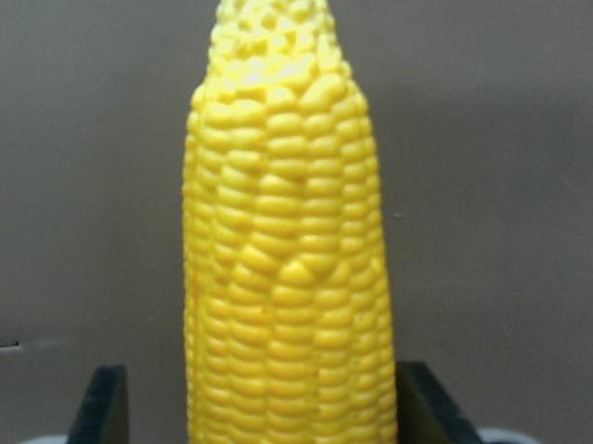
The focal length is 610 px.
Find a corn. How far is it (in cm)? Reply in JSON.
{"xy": [289, 352], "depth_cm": 11.4}
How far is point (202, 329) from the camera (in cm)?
12.2
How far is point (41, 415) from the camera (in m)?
0.186
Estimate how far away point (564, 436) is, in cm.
16.4
